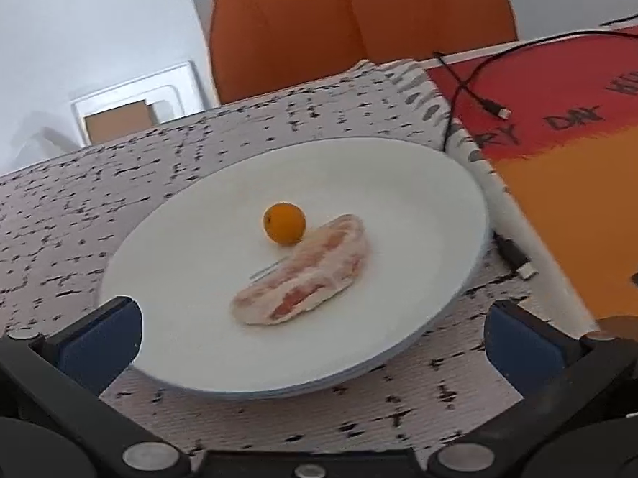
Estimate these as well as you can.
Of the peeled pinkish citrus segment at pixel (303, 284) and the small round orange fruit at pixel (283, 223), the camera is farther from the small round orange fruit.
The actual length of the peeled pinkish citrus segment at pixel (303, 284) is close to 8.2cm.
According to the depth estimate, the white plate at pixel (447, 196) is 27.8cm from the camera.
